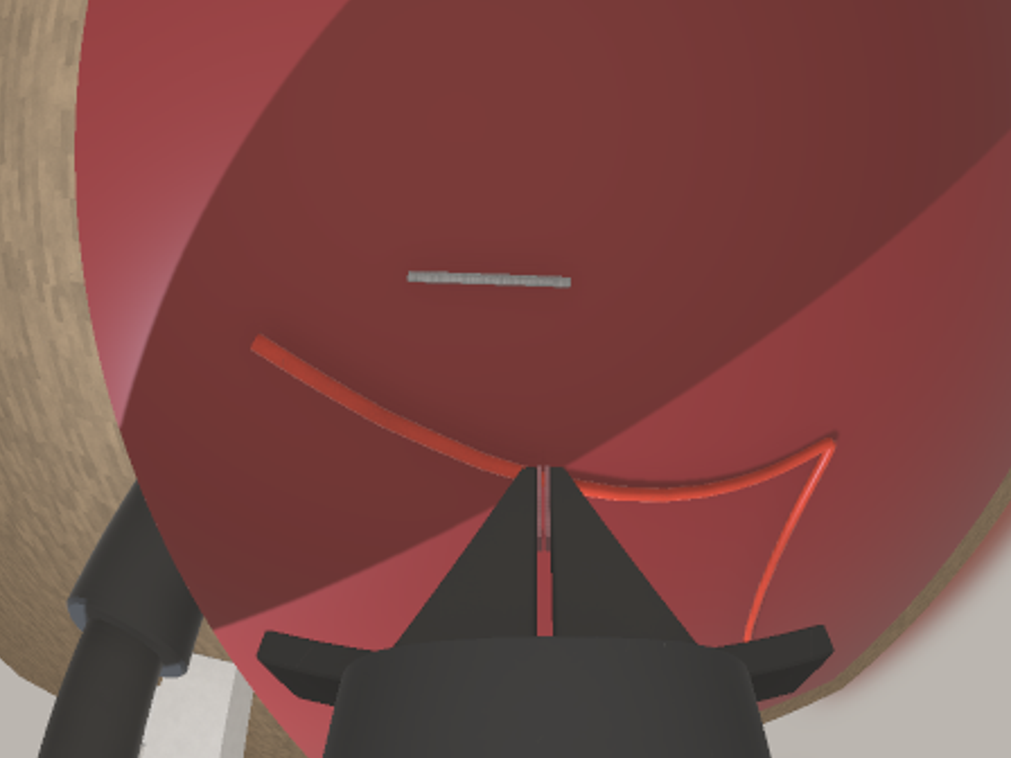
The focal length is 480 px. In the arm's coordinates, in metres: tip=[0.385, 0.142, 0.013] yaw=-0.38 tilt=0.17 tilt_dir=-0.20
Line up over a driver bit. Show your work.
Driver bit: at (488, 278)
Where the gripper would land: (513, 361)
Offset right in the image ≈ -0.006 m
Offset up in the image ≈ 0.029 m
Image right, in the arm's axes = (cos(yaw), sin(yaw)) = (cos(-0.38), sin(-0.38)) = (0.929, -0.371)
Image up, in the arm's axes = (-sin(yaw), cos(yaw)) = (0.371, 0.929)
Move = offset right × image right + offset up × image up = -0.006 × (0.929, -0.371) + 0.029 × (0.371, 0.929) = (0.005, 0.029) m
Goal = tip + move = (0.385, 0.142) + (0.005, 0.029) = (0.390, 0.171) m
Length of the move = √(0.005² + 0.029²) = 0.029 m
Lined up already (within 0.02 m)? 0.029 ≥ 0.02, so no
